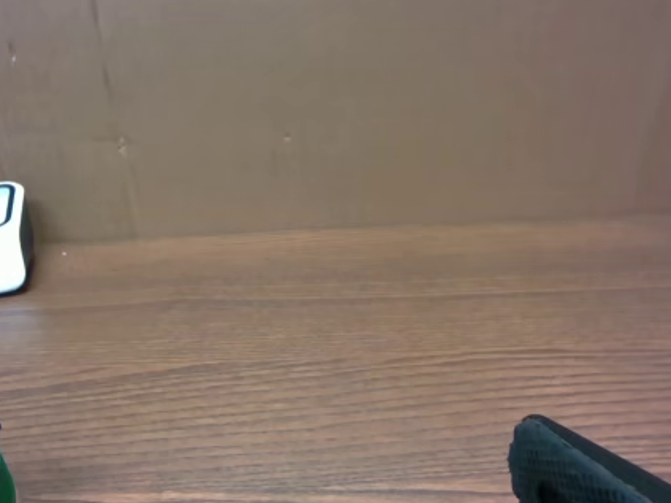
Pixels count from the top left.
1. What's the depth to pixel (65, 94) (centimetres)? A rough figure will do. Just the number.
54
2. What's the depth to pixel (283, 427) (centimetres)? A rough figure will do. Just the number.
34
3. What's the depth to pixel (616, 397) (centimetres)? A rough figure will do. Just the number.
38
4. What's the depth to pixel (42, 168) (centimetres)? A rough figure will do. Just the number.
57
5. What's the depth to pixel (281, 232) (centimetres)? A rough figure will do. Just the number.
63
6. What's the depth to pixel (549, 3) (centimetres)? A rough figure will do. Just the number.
56
